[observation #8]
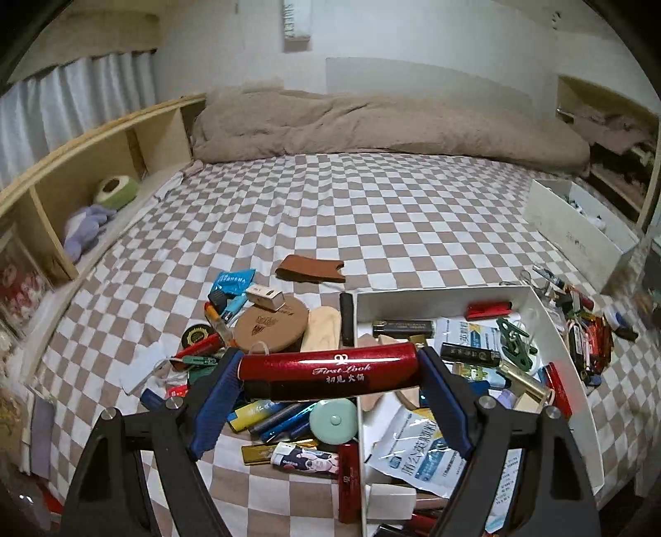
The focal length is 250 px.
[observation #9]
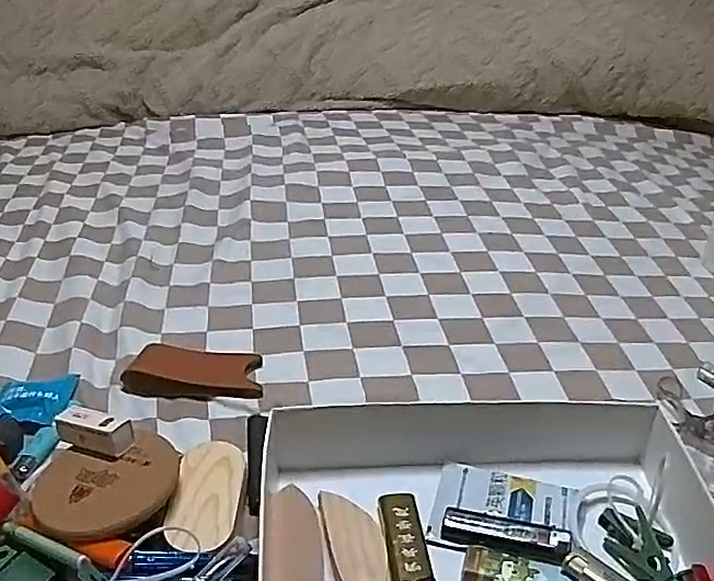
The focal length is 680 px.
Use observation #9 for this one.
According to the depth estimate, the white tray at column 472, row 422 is 0.40 m from the camera.
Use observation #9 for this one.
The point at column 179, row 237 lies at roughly 0.63 m from the camera.
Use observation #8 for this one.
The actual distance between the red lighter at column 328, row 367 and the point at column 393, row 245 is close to 0.38 m.
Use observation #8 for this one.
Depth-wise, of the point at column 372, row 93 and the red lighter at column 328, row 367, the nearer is the red lighter at column 328, row 367.
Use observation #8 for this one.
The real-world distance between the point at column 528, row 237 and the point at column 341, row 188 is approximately 0.49 m.
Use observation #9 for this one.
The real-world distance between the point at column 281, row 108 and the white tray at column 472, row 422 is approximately 0.67 m.
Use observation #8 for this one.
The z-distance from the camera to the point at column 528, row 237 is 0.46 m.
